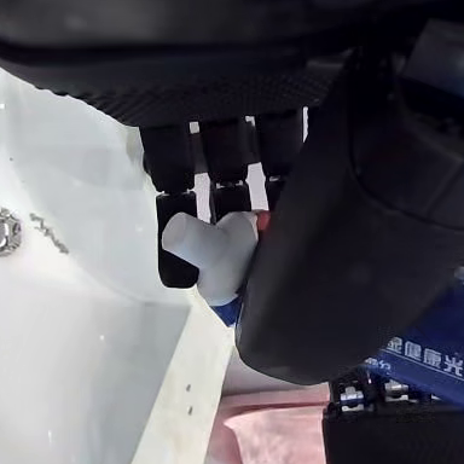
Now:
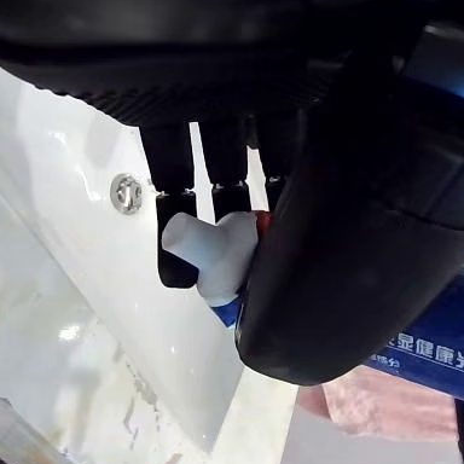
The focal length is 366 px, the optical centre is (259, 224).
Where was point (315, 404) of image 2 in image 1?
[230, 454]
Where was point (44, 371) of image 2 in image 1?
out of view
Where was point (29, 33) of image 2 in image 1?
on the gripper
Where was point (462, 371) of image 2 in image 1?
on the gripper
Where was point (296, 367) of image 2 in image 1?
on the gripper
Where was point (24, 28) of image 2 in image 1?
on the gripper
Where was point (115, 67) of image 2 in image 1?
on the gripper
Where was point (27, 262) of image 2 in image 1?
out of view
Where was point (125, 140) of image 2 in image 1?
out of view
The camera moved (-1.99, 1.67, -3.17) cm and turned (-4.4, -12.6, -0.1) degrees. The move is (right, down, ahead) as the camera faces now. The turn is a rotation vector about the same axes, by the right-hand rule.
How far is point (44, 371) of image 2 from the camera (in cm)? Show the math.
Match in image 1: out of view, so can't triangulate
Depth ≈ 26.6 cm
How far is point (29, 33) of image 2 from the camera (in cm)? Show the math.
Match in image 1: it moves with the camera, so can't triangulate
Depth ≈ 5.3 cm
